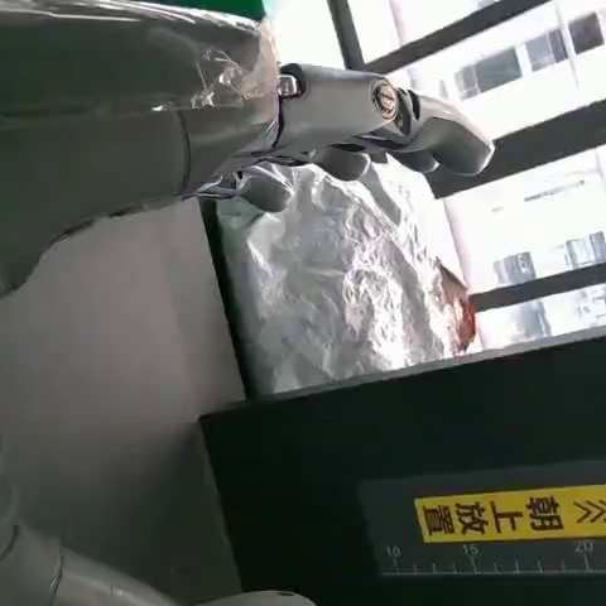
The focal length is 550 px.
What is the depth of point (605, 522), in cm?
23.3
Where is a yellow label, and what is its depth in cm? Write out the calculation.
Pixel: (573, 511)
Edges: (524, 490), (526, 539)
Apparent size = sqrt((526 - 524)**2 + (539 - 490)**2) = 49 px
Real size ~ 2.3 cm
Distance from the camera = focal length * real size / apparent size = 550 * 2.3 / 49 = 25.8 cm
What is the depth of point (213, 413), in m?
0.326
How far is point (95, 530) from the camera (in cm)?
25.2
